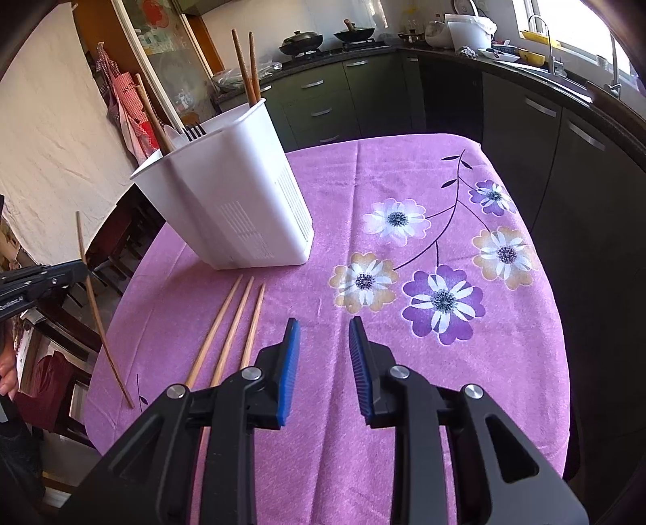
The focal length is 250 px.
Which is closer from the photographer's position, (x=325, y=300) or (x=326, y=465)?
(x=326, y=465)

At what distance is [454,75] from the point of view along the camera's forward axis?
2.417ft

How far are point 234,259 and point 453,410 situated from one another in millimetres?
248

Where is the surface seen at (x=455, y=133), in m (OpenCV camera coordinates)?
(0.688, -0.684, 1.004)

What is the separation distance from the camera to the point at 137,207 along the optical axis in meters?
1.592

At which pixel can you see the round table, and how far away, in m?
(404,169), 0.311 m

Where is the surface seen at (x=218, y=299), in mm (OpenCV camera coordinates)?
(-116, 37, 263)

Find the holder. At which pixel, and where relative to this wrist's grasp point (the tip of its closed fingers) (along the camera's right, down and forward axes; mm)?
(238, 209), offset (-70, -84, 67)

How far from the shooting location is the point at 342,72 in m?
1.251

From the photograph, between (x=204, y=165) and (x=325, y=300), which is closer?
(x=204, y=165)

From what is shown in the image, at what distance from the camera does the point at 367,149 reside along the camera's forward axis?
0.372 meters

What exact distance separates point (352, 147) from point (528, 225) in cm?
76.3

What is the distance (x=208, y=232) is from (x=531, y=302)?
30.9 cm

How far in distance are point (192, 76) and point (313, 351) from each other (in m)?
1.749

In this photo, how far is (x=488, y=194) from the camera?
0.781ft

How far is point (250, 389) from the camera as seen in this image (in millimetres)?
72

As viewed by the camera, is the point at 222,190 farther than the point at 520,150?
No

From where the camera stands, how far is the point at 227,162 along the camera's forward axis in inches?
6.17

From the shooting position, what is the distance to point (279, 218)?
20.3cm
